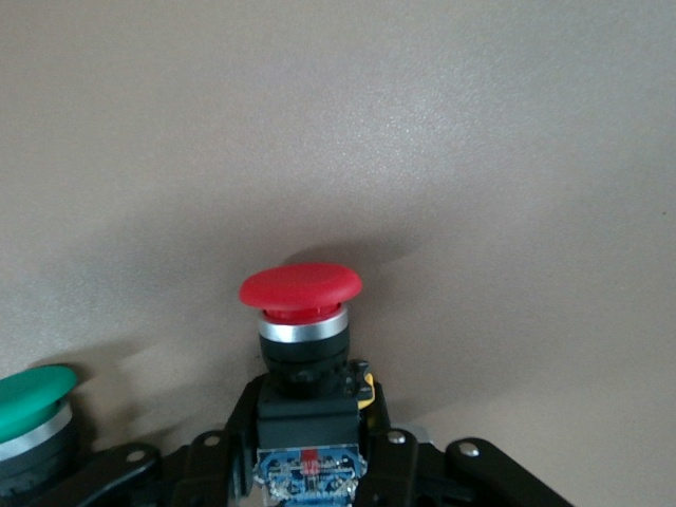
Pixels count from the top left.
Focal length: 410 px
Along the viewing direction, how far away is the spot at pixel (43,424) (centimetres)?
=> 13.9 cm.
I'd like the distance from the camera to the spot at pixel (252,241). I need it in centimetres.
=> 15.4 cm.
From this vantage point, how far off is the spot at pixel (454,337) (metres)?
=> 0.159 m.
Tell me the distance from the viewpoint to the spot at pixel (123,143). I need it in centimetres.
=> 14.8 cm.
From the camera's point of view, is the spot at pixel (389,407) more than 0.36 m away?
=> No.
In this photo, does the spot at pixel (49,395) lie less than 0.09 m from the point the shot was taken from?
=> No.
